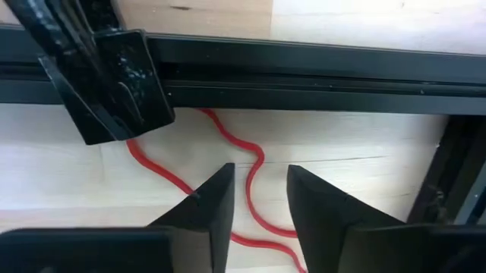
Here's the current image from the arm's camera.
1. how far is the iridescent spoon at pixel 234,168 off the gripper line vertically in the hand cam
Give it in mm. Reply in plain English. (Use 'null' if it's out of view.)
null
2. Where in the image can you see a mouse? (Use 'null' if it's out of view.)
null
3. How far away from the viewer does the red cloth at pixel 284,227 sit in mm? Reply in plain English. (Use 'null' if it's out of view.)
null
